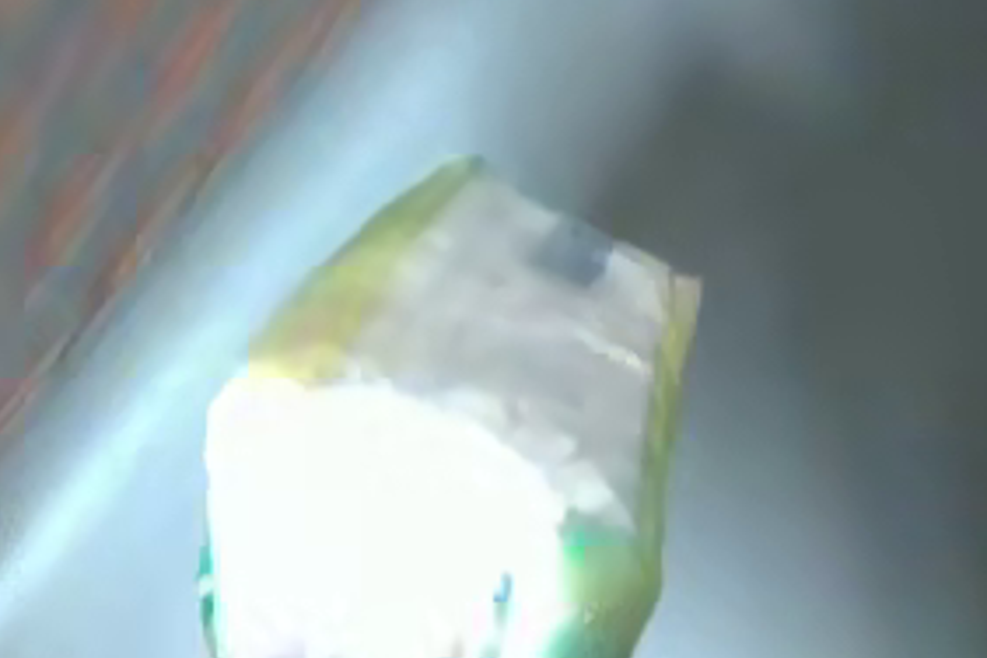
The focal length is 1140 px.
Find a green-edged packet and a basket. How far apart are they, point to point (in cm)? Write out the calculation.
Green-edged packet: at (449, 512), depth: about 6.1 cm
Basket: at (922, 477), depth: about 20.5 cm
Offset across the image: about 9.7 cm
Depth offset = 20.5 - 6.1 = 14.4 cm
Straight-line distance = sqrt(offset across the image^2 + depth offset^2) = sqrt(9.7^2 + 14.4^2) = 17.4 cm
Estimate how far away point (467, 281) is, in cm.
7.5
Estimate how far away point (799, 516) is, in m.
0.208
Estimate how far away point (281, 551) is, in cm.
6.3
